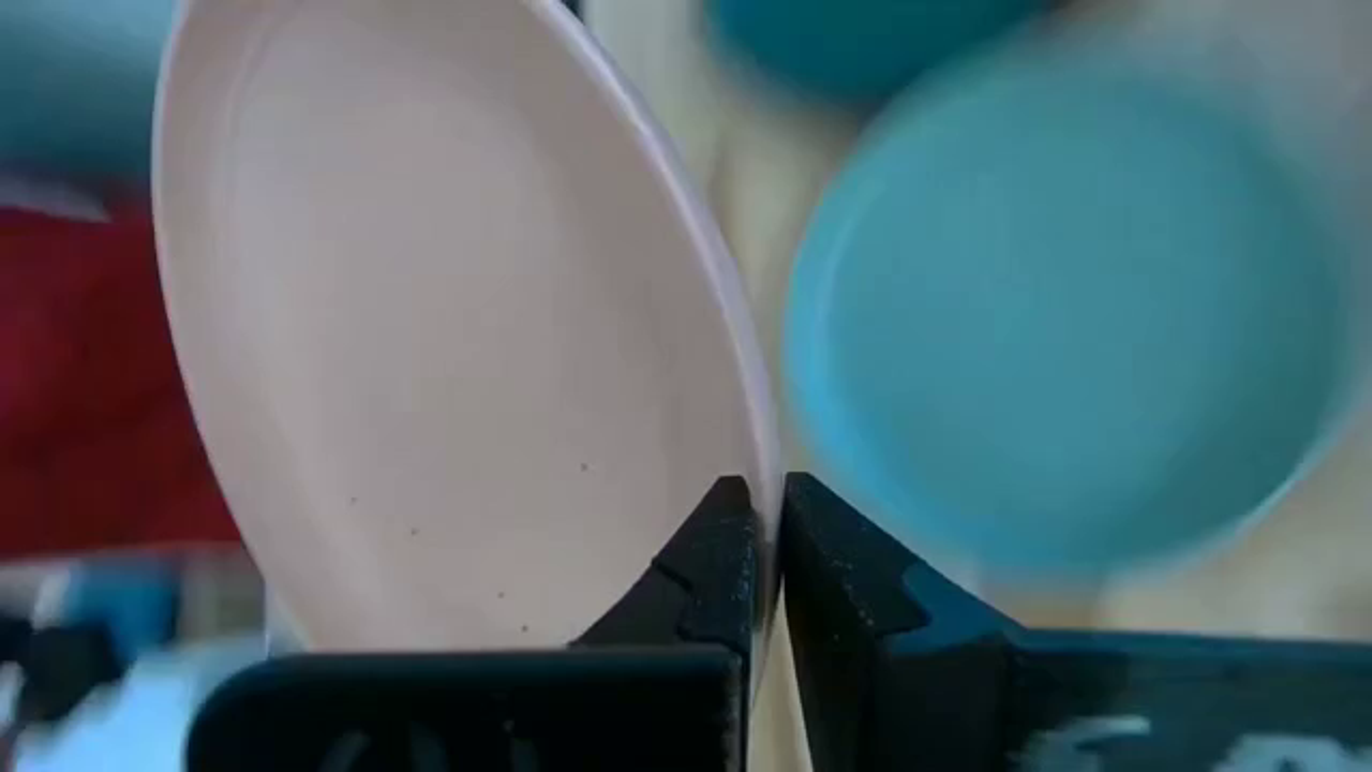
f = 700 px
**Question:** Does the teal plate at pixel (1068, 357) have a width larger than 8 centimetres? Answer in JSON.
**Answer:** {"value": true}

